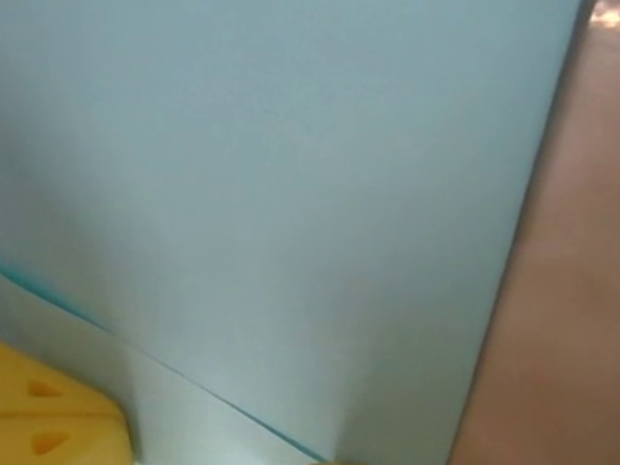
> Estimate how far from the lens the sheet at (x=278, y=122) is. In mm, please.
Around 78 millimetres.
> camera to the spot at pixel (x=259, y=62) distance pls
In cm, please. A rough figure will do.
Around 8 centimetres.
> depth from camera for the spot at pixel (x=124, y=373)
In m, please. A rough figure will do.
0.11 metres from the camera.
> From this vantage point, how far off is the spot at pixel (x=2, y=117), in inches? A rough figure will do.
Estimated at 4 inches.
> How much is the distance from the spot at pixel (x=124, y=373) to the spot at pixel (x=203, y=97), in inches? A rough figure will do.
My estimate is 2 inches.
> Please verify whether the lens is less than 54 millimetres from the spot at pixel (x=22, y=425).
nope
